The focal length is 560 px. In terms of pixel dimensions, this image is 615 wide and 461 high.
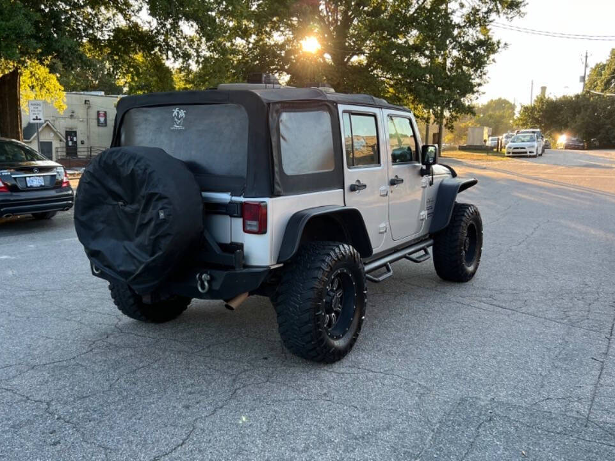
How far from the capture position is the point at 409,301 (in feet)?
18.4

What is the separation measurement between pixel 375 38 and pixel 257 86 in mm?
22778

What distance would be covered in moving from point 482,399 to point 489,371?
476mm

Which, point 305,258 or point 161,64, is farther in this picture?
point 161,64

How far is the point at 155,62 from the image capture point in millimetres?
16381

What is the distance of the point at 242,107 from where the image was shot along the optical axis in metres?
3.86

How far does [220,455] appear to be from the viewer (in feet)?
9.27

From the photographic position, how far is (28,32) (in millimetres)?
10981

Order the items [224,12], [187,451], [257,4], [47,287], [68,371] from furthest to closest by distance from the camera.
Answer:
[257,4] > [224,12] > [47,287] > [68,371] > [187,451]

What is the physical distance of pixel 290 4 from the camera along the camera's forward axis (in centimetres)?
2387

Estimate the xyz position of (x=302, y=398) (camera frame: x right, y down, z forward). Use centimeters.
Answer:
(-3, 105, 348)

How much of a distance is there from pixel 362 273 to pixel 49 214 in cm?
816

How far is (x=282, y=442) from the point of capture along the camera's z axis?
297 centimetres

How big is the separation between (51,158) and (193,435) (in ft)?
113

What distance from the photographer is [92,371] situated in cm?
377

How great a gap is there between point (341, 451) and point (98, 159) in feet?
7.88

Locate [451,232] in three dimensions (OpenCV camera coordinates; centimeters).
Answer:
(153, 2, 605)

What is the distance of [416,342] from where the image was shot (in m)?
4.51

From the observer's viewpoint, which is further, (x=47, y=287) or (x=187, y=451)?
(x=47, y=287)

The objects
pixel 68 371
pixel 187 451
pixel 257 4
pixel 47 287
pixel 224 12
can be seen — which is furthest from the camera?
pixel 257 4

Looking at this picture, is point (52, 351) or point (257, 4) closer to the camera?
point (52, 351)

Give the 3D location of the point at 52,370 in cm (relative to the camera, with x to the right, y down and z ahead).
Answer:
(-176, 97, 377)

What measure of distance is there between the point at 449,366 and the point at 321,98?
2.15 metres
